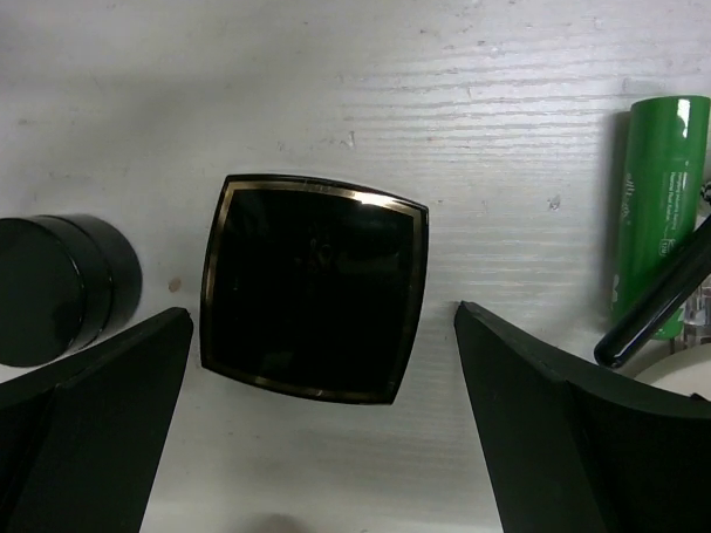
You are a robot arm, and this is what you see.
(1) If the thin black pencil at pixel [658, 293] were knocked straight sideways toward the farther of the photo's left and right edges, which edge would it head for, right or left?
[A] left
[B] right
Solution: A
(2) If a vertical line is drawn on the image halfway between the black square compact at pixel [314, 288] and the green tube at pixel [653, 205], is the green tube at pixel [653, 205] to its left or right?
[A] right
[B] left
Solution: A
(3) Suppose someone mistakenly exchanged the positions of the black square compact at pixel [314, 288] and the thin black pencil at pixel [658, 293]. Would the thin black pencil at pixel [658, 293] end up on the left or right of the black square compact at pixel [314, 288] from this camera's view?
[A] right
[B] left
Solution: B
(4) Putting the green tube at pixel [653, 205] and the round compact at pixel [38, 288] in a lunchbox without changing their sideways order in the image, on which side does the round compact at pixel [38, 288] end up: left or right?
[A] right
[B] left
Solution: B
